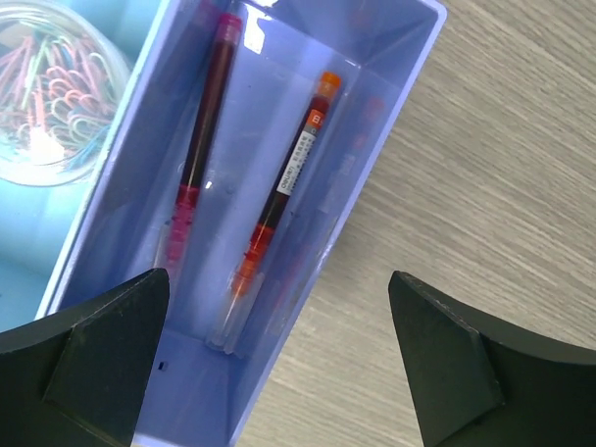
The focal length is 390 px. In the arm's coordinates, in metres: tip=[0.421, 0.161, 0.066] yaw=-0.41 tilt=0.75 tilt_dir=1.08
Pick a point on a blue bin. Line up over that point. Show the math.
Blue bin: pixel (374, 43)
Spot straight below the gripper: (273, 268)
Offset right in the image: about 0.040 m
Offset up in the image: about 0.095 m
Image right, in the arm's axes = (cos(yaw), sin(yaw)) = (cos(-0.41), sin(-0.41)) = (0.917, -0.399)
Image up, in the arm's axes = (-sin(yaw), cos(yaw)) = (0.399, 0.917)
Move = offset right * image right + offset up * image up = 0.040 * (0.917, -0.399) + 0.095 * (0.399, 0.917) = (0.075, 0.071) m
Target = tip + move = (0.421, 0.161) + (0.075, 0.071) = (0.496, 0.232) m
Distance to move = sqrt(0.075^2 + 0.071^2) = 0.103 m
Lined up before moving (within 0.02 m)? 0.103 >= 0.02, so no
